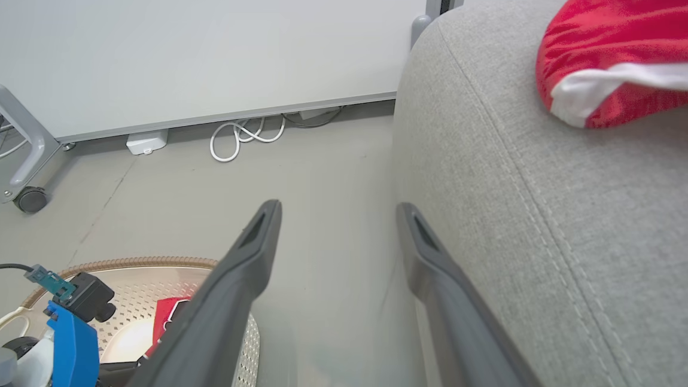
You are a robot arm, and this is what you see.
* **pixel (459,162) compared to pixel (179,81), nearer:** pixel (459,162)
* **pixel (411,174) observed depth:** 30.6 cm
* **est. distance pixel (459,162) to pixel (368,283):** 31.8 cm
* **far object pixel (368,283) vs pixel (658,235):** pixel (368,283)
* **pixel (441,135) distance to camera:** 23.4 cm
